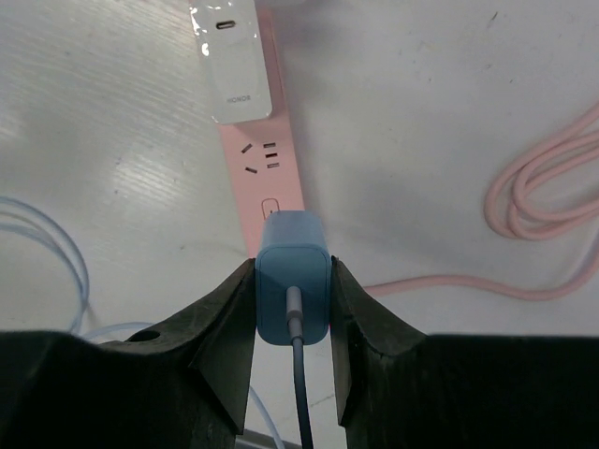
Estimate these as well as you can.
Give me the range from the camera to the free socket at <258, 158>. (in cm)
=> 23.2 centimeters
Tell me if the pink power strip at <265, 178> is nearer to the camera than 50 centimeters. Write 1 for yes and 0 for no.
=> 1
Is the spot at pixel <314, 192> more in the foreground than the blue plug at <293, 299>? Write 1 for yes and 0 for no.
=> 0
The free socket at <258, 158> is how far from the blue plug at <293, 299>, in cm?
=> 14.7 centimeters
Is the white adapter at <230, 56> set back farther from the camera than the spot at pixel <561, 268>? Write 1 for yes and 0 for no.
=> 0
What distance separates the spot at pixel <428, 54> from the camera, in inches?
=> 9.8 inches
